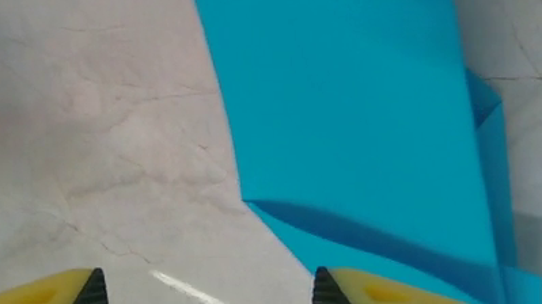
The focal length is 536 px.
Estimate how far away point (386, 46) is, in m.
0.161
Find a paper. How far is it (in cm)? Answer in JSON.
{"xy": [357, 119], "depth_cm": 17.4}
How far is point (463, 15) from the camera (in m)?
0.150
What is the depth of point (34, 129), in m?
0.288
